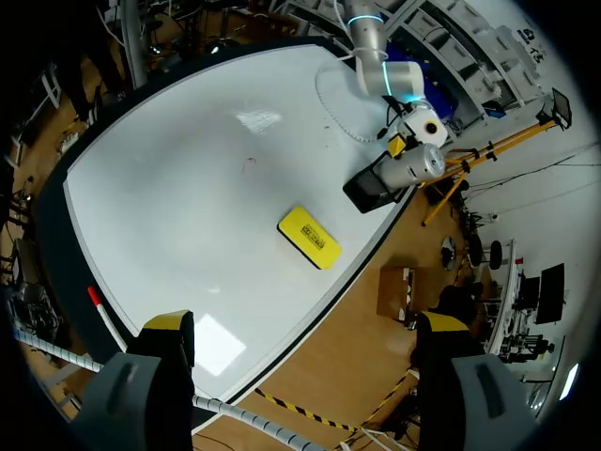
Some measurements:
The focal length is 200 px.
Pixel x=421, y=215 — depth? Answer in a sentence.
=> Pixel x=421, y=215 sits 162.3 cm from the camera.
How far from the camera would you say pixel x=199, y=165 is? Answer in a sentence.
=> The distance between the lens and pixel x=199, y=165 is 29.6 cm.
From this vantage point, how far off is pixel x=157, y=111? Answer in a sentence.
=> Pixel x=157, y=111 is at a depth of 27.3 cm.
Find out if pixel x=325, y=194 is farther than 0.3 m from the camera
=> Yes
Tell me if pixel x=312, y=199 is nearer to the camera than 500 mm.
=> Yes
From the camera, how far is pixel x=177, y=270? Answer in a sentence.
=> The depth of pixel x=177, y=270 is 25.7 cm.
